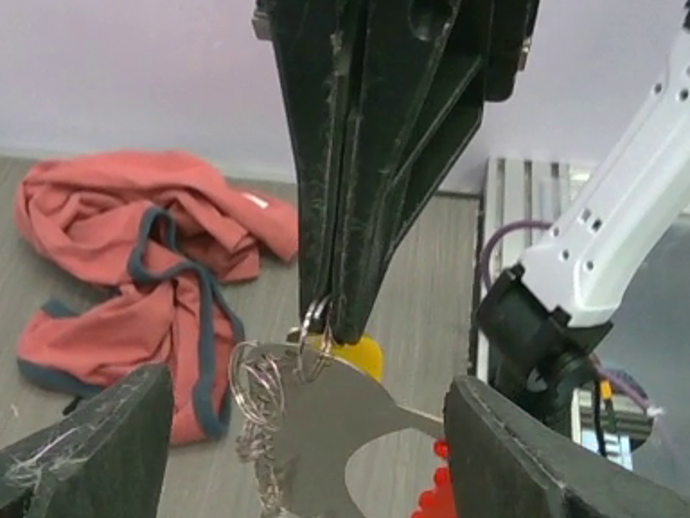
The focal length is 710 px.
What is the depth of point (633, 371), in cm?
62.4
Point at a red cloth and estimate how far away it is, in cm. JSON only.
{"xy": [150, 225], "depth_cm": 65.6}
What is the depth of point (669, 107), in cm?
41.1
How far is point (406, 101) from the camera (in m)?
0.147
